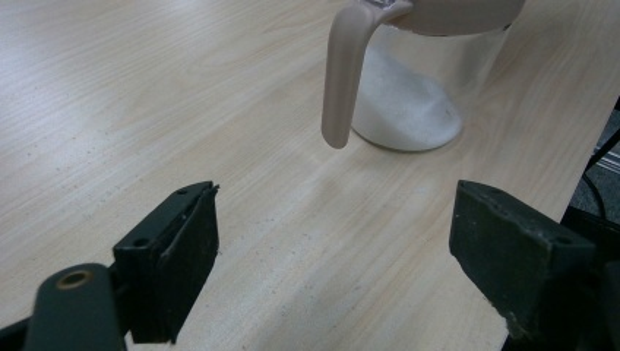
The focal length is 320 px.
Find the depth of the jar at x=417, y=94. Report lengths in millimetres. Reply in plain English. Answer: Its depth is about 165 millimetres.
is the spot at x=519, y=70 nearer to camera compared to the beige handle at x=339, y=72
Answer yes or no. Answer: no
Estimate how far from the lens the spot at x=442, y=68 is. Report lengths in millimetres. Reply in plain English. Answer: Depth: 150 millimetres.
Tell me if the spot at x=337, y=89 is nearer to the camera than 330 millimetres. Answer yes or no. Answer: yes
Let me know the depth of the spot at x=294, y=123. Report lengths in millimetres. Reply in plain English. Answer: Approximately 212 millimetres.
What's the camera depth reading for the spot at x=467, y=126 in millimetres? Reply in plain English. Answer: Approximately 210 millimetres.
